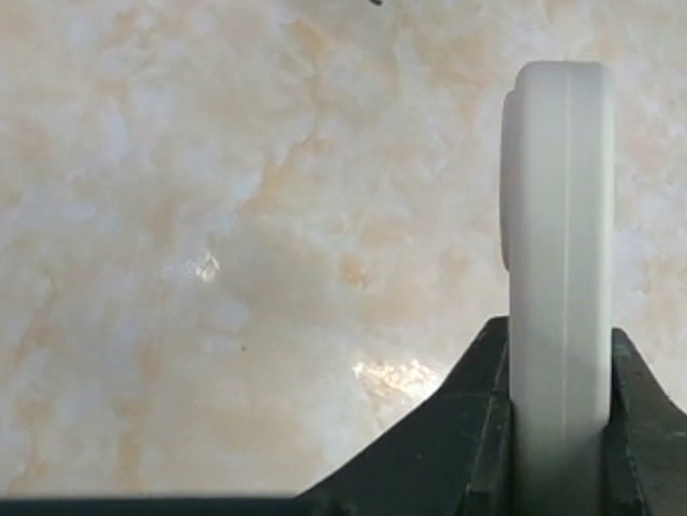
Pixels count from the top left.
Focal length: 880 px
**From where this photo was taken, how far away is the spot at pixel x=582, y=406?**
The camera's distance to the spot at pixel x=582, y=406 comes out to 0.100 metres.

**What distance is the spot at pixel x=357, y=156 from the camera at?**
The spot at pixel x=357, y=156 lies at roughly 0.411 metres from the camera.

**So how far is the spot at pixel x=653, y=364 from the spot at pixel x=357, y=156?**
Taking depth into account, the spot at pixel x=653, y=364 and the spot at pixel x=357, y=156 are 0.181 metres apart.

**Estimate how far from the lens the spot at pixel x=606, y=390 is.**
From where the picture was taken, the spot at pixel x=606, y=390 is about 0.101 metres away.

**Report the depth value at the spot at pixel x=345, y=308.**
In this image, the depth of the spot at pixel x=345, y=308 is roughly 0.387 metres.

